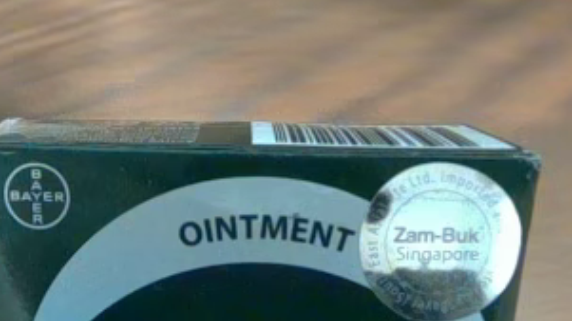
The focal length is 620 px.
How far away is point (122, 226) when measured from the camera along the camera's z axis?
68 mm

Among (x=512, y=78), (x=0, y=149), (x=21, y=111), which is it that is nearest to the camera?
(x=0, y=149)

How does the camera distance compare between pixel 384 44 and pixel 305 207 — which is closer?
pixel 305 207

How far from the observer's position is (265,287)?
2.76 inches

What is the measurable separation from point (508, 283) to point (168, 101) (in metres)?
0.21

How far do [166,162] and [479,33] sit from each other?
0.20 metres

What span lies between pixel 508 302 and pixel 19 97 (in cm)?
24.8

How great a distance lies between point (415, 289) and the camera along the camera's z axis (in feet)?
0.23

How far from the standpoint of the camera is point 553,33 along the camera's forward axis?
242mm

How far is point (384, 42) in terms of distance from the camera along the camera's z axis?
0.819 ft

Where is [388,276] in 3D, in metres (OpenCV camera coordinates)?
(0.012, 0.013, 0.071)

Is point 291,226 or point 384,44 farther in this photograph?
point 384,44

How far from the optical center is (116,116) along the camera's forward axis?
0.26m

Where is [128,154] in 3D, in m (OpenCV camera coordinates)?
(-0.017, -0.001, 0.067)

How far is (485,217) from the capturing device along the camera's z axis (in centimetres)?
7.0

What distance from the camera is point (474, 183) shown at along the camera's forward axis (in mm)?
70

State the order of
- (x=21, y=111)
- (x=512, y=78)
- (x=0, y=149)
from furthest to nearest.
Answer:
(x=21, y=111) → (x=512, y=78) → (x=0, y=149)

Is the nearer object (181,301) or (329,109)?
(181,301)

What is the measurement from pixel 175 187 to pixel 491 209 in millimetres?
35

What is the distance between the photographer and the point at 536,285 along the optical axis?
24.5 centimetres

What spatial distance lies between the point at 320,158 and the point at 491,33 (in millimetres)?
198

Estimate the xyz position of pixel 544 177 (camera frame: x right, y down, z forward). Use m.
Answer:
(0.100, 0.007, 0.244)
